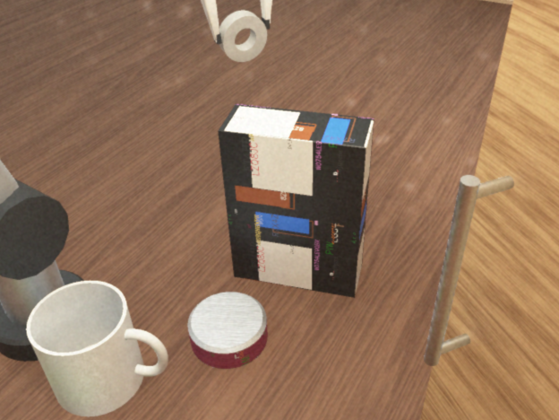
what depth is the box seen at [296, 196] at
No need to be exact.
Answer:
approx. 61 centimetres
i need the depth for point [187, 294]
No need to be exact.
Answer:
approx. 70 centimetres
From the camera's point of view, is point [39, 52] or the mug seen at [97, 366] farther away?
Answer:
point [39, 52]
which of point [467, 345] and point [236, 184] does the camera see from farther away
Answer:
point [236, 184]
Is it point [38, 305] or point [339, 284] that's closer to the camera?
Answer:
point [38, 305]
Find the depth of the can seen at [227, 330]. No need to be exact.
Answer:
approx. 61 centimetres
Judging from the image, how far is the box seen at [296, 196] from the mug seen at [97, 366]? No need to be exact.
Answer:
approx. 26 centimetres
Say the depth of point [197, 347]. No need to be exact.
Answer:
approx. 61 centimetres
